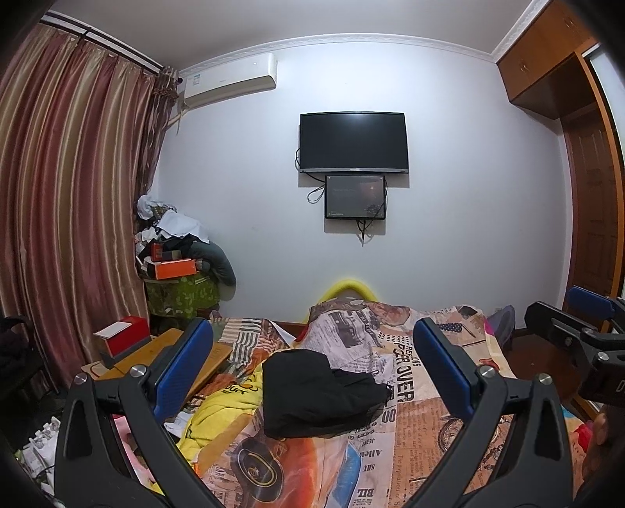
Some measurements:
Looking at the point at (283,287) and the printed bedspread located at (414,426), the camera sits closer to the printed bedspread located at (414,426).
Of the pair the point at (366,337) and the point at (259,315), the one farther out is the point at (259,315).
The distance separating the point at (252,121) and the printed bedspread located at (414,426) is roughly 1.93 m.
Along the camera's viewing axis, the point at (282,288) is 1.72 m out.
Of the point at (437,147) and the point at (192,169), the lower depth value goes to the point at (437,147).
